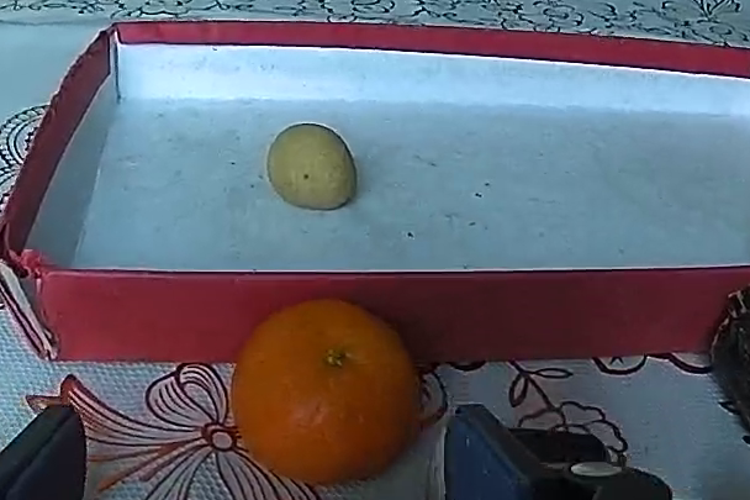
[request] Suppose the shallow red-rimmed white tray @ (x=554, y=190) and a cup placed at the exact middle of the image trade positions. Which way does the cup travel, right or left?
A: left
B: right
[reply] B
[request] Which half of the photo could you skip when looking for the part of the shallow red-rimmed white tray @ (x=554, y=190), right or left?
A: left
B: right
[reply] A
